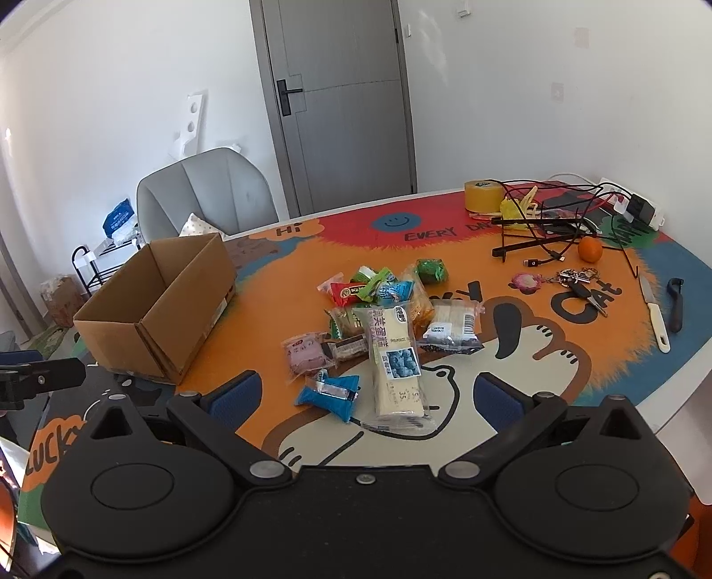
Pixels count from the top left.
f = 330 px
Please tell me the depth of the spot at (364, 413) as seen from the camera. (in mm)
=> Estimated at 280 millimetres.
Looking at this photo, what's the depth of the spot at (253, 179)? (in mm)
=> It's about 994 millimetres away.
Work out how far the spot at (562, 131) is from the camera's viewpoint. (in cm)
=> The depth is 72.2 centimetres.
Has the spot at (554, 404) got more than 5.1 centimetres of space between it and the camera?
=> yes
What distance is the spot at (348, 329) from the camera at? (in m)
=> Estimated at 0.345 metres.
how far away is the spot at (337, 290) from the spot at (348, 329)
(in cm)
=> About 6.1 centimetres, straight-line.
